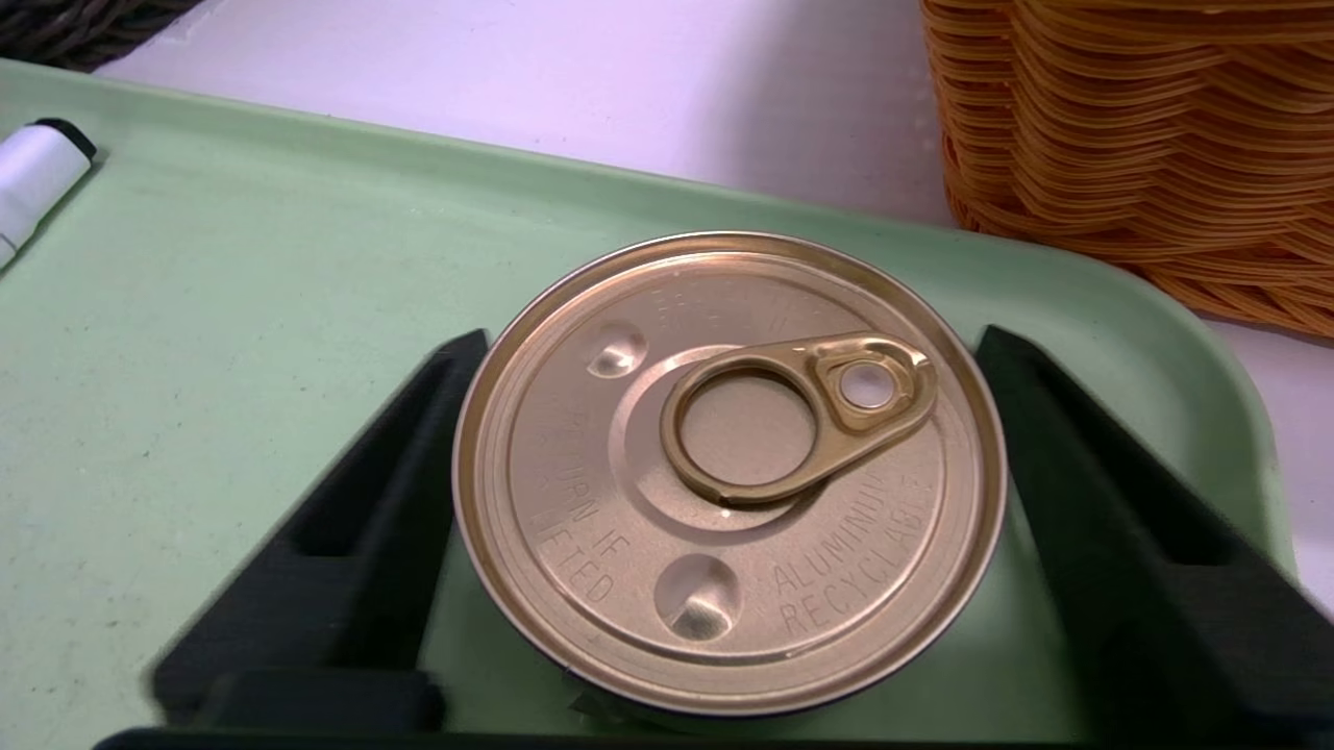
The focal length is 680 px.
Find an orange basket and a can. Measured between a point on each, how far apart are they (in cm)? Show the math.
Orange basket: at (1137, 110), depth: about 9.1 cm
Can: at (730, 446), depth: about 8.9 cm
Difference across the image: about 7.2 cm
Depth difference = 9.1 - 8.9 = 0.2 cm
Total distance = sqrt(difference across the image^2 + depth difference^2) = sqrt(7.2^2 + 0.2^2) = 7.2 cm
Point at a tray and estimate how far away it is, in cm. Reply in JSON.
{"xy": [279, 246], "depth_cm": 16.7}
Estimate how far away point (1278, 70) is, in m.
0.079
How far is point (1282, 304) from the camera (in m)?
0.124
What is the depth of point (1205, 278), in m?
0.123
